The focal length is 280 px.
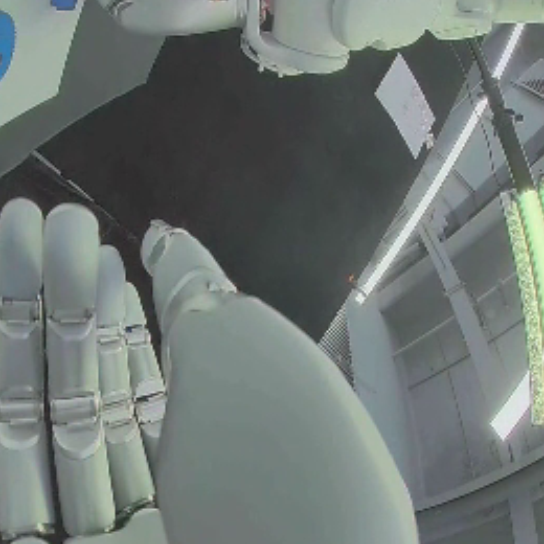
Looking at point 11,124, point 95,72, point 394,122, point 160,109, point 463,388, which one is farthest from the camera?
point 463,388

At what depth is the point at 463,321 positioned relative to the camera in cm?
209.8

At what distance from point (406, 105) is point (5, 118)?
4.432 ft

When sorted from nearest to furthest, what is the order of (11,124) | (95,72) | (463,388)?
1. (11,124)
2. (95,72)
3. (463,388)

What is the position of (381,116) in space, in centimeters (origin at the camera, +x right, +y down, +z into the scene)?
(47.0, -52.6, 112.0)

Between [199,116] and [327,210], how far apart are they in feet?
1.860

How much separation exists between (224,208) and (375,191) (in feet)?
2.116

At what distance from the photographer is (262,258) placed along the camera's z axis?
113.0 centimetres

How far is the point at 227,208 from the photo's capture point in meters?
1.040

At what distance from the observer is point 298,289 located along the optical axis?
3.968 feet

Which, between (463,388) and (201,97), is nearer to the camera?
(201,97)

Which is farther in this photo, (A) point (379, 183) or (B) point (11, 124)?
(A) point (379, 183)

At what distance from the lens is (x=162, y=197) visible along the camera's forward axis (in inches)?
37.87

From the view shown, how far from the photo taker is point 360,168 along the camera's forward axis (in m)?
1.150

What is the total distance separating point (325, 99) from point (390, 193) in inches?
17.01

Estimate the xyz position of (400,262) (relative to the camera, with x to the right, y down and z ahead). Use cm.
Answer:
(140.0, -11.7, 298.4)

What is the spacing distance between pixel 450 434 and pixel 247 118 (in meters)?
2.659

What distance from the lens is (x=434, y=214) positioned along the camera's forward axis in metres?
3.024

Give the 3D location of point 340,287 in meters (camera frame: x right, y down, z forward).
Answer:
(0.306, 0.051, 1.271)

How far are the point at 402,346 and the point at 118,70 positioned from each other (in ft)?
10.101

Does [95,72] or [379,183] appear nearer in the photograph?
[95,72]

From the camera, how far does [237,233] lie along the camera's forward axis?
107.7 centimetres

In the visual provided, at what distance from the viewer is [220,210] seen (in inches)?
40.79
